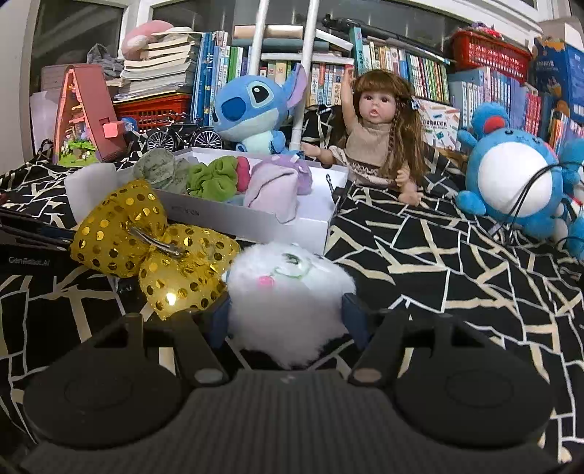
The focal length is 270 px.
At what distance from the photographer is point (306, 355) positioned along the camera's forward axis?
4.96 inches

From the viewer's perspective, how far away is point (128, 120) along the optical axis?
21.82 inches

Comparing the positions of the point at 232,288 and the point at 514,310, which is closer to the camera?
the point at 232,288

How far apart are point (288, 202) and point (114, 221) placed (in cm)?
16.4

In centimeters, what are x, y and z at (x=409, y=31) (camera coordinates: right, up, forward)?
(37.6, 62.6, 61.0)

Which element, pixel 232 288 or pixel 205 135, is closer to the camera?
pixel 232 288

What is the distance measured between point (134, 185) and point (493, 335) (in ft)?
1.012

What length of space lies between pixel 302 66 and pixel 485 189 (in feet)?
1.345

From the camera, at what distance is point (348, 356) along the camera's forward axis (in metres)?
0.151

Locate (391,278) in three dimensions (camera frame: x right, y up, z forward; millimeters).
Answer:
(91, -41, 226)

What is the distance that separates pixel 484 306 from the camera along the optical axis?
194 mm

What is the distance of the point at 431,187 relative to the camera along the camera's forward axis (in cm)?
45.8

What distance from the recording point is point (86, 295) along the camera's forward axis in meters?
0.165

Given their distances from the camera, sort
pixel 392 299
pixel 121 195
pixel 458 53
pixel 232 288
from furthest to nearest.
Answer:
pixel 458 53 → pixel 392 299 → pixel 121 195 → pixel 232 288

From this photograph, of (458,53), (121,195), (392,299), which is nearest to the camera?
(121,195)

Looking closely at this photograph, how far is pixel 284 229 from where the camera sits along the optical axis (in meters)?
0.246

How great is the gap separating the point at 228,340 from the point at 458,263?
248 millimetres

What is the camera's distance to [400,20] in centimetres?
59.8

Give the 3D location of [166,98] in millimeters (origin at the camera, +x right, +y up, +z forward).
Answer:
(-274, 299, 513)

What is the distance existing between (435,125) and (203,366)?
604 mm

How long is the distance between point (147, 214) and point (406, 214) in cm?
33.0

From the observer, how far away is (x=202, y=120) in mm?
556
